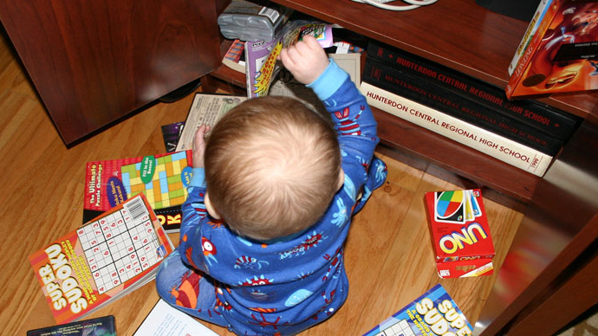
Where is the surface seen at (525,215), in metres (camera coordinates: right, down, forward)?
(0.46, 0.10, 1.06)

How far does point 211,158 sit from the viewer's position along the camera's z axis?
0.64 meters

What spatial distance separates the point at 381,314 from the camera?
3.44 ft

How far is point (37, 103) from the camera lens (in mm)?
1296

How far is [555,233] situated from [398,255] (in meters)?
0.49

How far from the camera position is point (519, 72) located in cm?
82

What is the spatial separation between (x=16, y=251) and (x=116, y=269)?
0.25 metres

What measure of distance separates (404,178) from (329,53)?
339 millimetres

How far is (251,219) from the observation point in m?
0.63

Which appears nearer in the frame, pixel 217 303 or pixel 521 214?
pixel 217 303

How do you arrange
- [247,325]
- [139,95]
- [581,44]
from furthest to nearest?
1. [139,95]
2. [247,325]
3. [581,44]

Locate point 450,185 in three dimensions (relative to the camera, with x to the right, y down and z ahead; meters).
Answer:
(0.35, 0.04, 1.21)

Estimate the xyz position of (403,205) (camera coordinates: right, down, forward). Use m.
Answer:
(0.24, 0.09, 1.18)

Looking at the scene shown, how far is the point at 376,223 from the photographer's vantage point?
3.78 feet

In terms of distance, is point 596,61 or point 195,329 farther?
point 195,329

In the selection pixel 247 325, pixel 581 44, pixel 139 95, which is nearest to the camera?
pixel 581 44

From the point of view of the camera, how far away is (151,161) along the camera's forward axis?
117cm

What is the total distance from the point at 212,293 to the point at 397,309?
377 mm

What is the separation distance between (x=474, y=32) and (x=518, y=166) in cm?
33

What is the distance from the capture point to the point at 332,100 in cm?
80

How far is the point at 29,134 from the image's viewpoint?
1.25 m

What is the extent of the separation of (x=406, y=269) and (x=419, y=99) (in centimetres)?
36
